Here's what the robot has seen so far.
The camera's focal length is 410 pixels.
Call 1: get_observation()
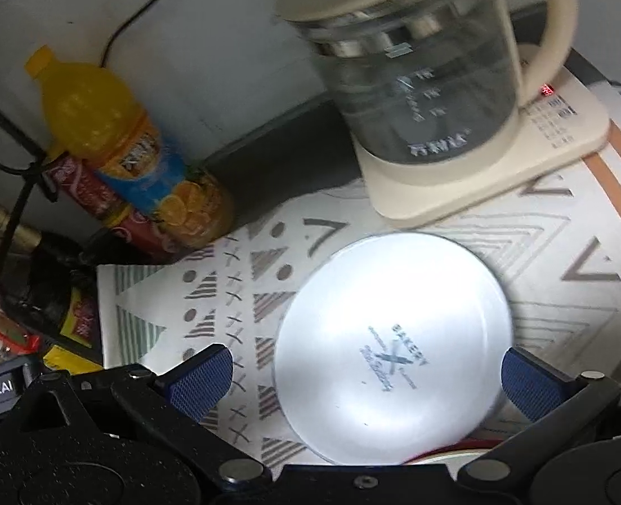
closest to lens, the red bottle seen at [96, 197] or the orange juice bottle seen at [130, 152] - the orange juice bottle
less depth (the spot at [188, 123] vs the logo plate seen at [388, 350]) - the logo plate seen at [388, 350]
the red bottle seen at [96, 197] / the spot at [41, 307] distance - 13.0 cm
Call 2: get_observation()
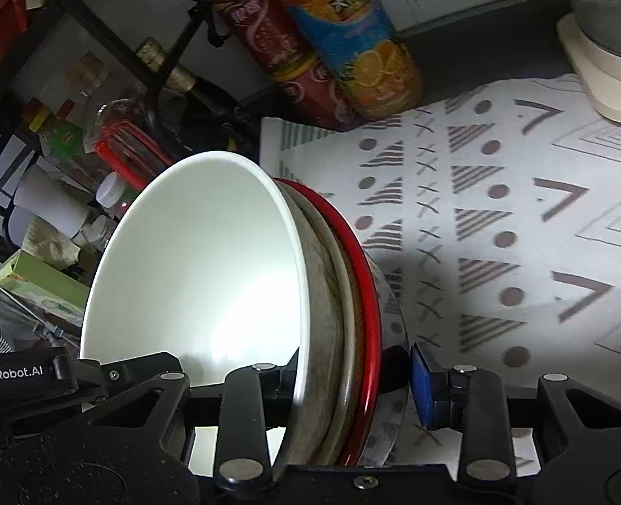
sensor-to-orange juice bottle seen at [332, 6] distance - 30.3 cm
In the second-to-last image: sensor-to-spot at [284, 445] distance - 29.4 cm
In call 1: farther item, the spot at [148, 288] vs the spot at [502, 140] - the spot at [148, 288]
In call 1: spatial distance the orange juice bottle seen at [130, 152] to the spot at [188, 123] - 10.4 cm
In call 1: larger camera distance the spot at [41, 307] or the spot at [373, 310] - the spot at [41, 307]
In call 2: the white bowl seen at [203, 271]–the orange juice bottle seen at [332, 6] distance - 24.6 cm
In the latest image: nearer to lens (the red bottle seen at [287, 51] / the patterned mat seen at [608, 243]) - the patterned mat
